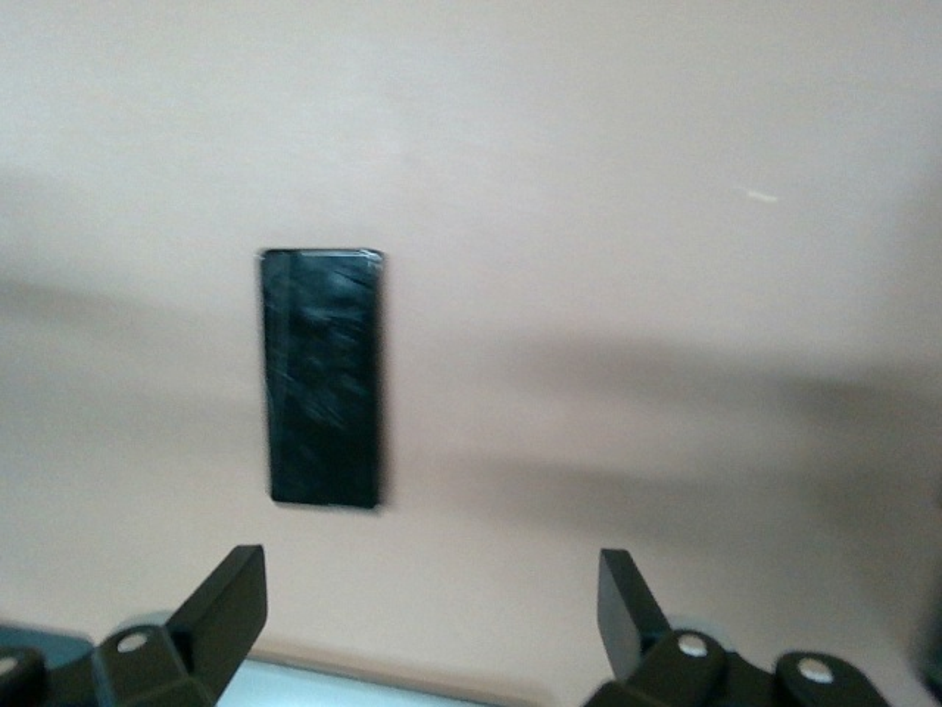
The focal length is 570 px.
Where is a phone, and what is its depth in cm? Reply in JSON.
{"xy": [318, 293], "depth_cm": 33.0}
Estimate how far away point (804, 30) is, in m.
0.274
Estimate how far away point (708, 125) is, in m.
0.287
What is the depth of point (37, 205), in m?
0.347
